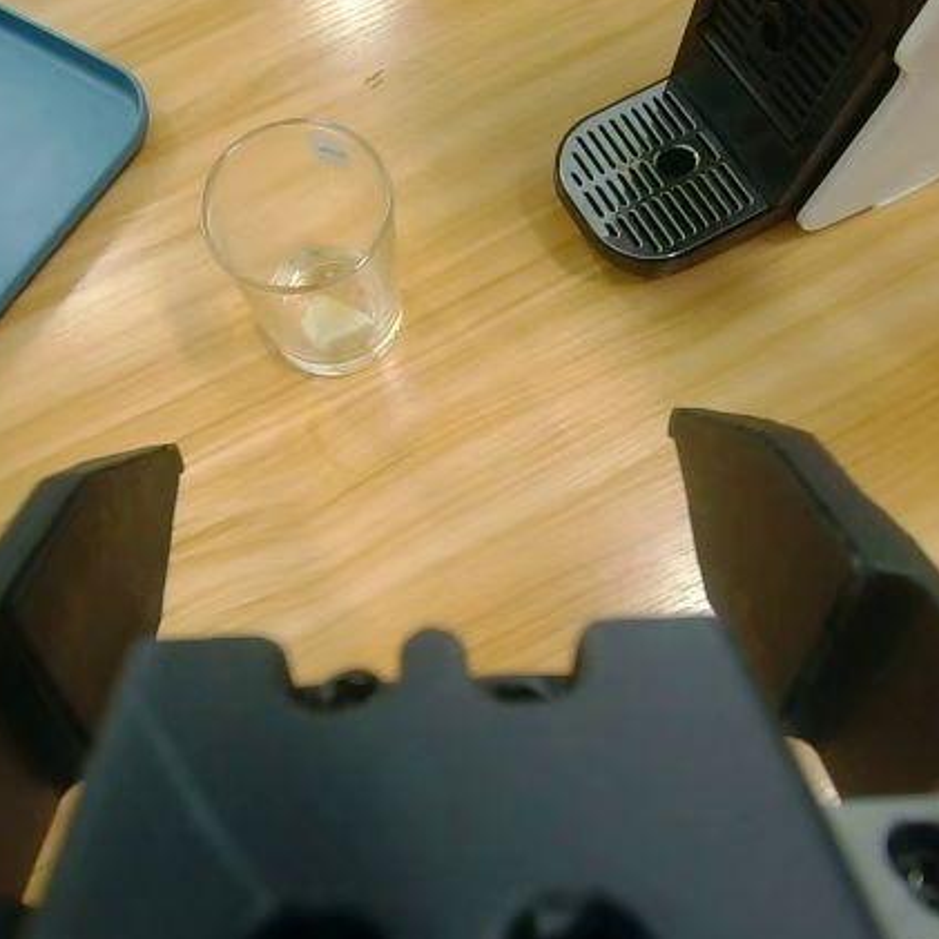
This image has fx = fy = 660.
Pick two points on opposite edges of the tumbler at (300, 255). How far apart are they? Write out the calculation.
True size ≈ 10.3 cm
Edge pixels: (291, 118), (308, 372)
Size in pixels = √((308 - 291)² + (372 - 118)²) = 255 px
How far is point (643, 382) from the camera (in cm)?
30.9
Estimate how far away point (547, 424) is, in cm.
30.7
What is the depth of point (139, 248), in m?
0.34
